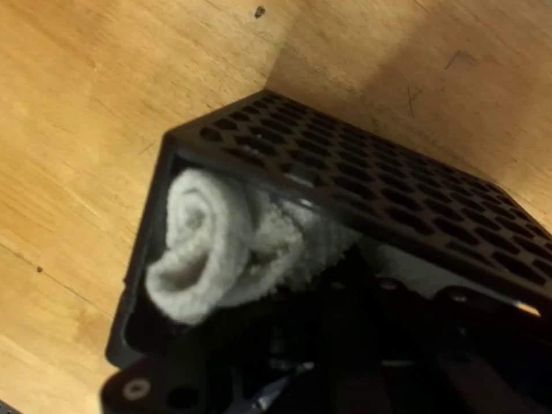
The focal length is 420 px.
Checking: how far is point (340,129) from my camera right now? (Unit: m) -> 0.204
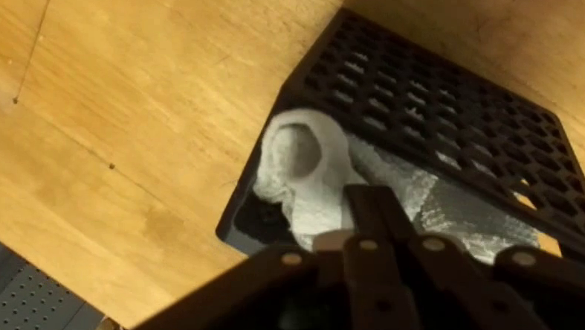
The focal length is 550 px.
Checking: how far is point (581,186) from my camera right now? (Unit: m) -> 0.236
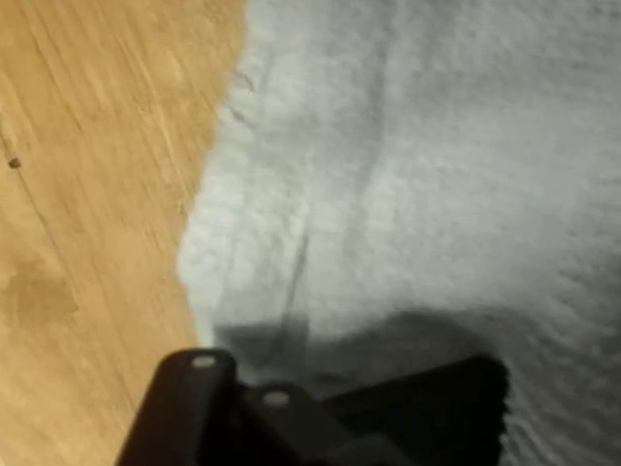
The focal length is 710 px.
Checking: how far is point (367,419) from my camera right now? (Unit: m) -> 0.115
